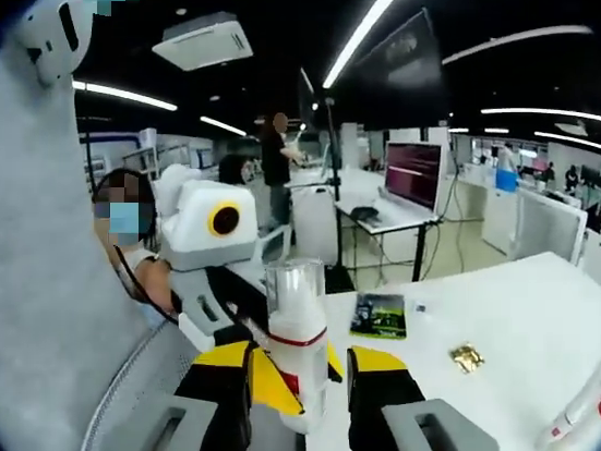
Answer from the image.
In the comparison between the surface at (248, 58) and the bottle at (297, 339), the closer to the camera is the bottle at (297, 339).
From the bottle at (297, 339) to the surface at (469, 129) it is 605.5 cm.
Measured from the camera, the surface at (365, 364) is 8.2 cm away.
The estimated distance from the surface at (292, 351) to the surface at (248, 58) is 366.1 cm.
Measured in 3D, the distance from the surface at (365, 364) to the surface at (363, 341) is 36.0 cm.
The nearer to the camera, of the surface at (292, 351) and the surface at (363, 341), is the surface at (292, 351).
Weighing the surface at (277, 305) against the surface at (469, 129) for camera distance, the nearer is the surface at (277, 305).
